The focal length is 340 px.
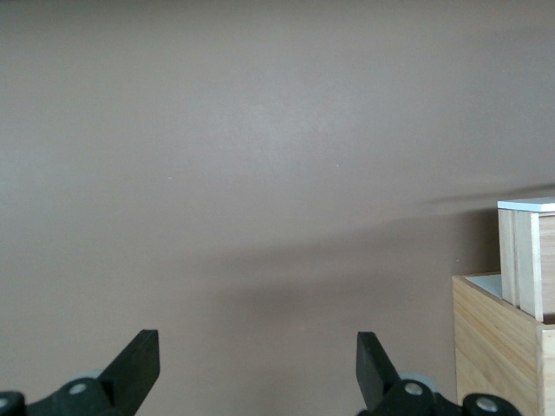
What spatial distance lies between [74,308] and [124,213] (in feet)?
0.640

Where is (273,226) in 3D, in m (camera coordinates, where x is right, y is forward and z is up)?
(-0.011, 0.557, -0.025)

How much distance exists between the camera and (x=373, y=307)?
1.875ft

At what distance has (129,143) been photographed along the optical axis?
0.545 meters

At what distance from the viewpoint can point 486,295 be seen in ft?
1.544

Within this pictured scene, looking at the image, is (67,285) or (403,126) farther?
(67,285)

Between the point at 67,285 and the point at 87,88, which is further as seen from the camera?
the point at 67,285

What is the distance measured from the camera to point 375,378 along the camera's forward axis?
0.120 m

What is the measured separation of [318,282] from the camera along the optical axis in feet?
1.860

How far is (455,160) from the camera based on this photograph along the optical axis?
0.540 m

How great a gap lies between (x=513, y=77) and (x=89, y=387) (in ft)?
2.144

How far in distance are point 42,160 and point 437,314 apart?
2.337ft

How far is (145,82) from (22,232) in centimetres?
32.9

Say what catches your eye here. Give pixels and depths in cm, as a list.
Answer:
- box (489,347): 46.8 cm

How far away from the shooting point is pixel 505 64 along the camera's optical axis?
520mm

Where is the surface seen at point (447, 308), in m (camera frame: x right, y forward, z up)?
(0.286, 0.570, -0.166)

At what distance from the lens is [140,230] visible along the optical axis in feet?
1.843
